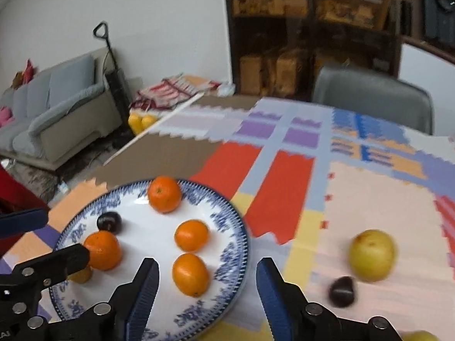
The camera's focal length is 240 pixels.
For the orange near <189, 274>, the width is 29 mm.
